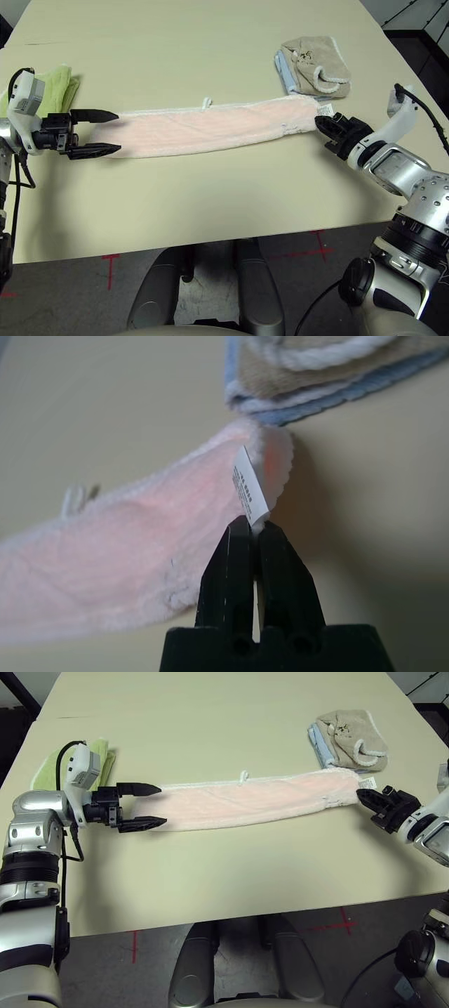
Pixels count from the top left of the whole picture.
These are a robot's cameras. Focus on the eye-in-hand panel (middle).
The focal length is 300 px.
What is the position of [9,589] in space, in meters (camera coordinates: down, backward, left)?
(0.096, -0.321, 0.239)

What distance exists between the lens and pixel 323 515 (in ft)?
0.53

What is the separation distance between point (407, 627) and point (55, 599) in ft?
0.89

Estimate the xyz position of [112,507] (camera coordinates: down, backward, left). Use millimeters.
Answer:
(3, -256, 98)

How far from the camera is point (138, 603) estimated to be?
207 mm

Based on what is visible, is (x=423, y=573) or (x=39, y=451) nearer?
(x=423, y=573)

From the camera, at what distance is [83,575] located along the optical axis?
253mm

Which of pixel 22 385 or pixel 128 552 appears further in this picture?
pixel 22 385

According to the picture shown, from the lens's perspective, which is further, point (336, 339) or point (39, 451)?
point (39, 451)

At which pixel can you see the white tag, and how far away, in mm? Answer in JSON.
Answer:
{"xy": [249, 487], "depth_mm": 120}

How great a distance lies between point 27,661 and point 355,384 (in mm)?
346

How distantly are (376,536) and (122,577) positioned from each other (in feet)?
0.58

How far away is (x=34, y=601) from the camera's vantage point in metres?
0.28

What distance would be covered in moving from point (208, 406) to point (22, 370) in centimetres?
74.5

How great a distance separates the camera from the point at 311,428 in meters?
0.19

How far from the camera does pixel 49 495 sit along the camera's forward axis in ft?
1.20

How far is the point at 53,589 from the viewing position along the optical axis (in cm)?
26.9

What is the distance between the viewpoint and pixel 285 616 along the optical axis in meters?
0.08
